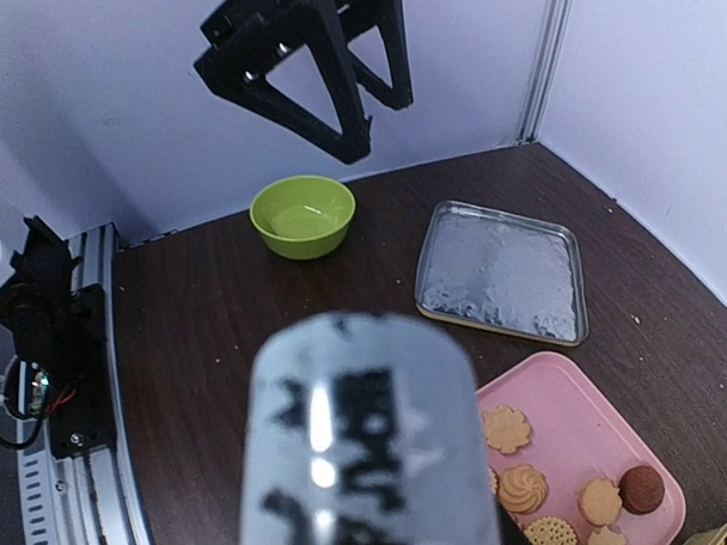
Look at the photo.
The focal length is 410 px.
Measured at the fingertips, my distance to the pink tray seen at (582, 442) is twenty-nine centimetres.
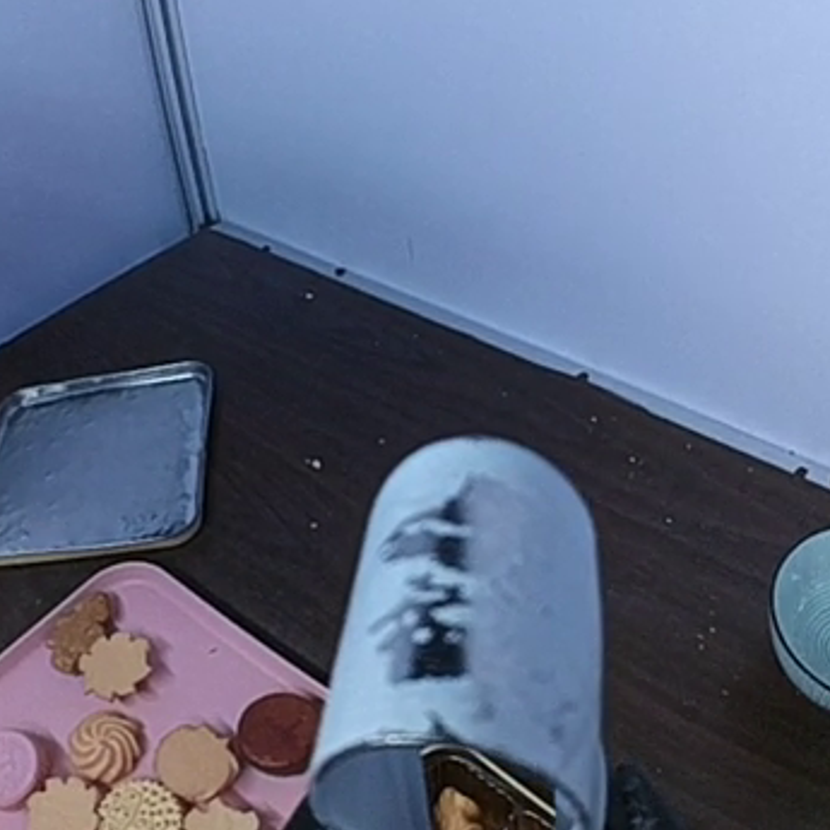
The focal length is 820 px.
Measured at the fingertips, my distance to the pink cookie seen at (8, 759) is thirty-eight centimetres.
